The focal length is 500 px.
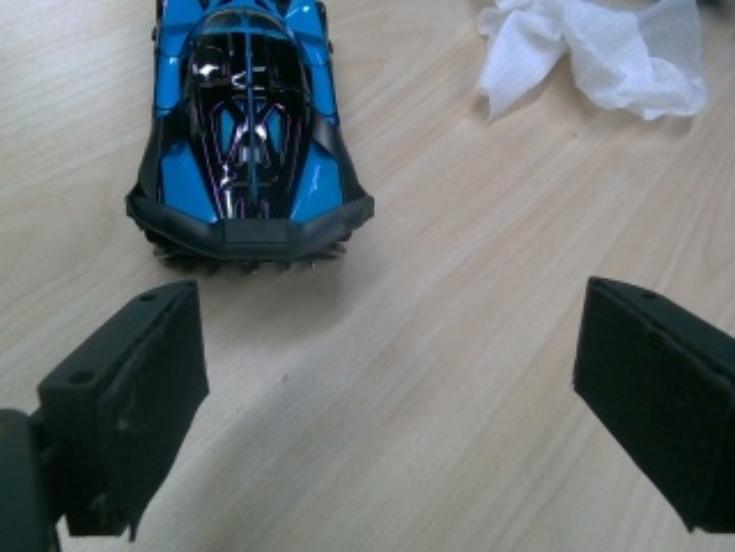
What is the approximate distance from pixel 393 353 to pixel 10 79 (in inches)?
6.93

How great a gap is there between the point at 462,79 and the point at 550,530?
191 mm

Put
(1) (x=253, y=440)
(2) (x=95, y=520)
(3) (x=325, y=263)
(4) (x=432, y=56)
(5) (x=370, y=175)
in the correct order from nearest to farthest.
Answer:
(2) (x=95, y=520), (1) (x=253, y=440), (3) (x=325, y=263), (5) (x=370, y=175), (4) (x=432, y=56)

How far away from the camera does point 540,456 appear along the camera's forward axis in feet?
0.510

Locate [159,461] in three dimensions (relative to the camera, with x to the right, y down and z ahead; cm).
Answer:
(-3.2, 2.9, 7.6)

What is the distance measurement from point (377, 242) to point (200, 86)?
79 mm

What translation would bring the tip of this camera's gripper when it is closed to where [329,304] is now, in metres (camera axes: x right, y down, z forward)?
(-0.017, 0.002, 0.051)

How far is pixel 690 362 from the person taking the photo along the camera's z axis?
0.071m

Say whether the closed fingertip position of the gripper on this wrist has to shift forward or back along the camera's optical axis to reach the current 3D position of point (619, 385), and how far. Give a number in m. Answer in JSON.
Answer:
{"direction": "back", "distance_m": 0.027}

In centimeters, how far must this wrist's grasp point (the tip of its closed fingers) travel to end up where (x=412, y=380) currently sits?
5.2

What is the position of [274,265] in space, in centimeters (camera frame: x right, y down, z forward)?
(-3.2, -0.4, 16.7)

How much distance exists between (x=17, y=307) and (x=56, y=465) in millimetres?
106

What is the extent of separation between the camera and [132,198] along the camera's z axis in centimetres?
12.9

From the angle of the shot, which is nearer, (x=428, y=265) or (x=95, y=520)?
(x=95, y=520)

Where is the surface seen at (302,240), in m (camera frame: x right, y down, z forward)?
(-0.018, -0.010, 0.136)

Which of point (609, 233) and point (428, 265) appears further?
point (609, 233)

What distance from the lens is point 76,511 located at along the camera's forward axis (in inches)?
2.50

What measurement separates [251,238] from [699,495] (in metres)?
0.107

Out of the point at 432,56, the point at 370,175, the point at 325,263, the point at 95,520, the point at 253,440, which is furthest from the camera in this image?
the point at 432,56

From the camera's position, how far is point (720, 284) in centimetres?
20.7

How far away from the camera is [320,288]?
0.167 meters

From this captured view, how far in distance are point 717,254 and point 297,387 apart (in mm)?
186

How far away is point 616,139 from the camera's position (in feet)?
0.788

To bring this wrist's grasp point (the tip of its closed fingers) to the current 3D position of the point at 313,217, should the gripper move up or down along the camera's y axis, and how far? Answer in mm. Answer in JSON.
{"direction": "up", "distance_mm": 24}

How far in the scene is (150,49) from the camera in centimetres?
20.5

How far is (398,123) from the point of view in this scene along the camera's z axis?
8.42 inches
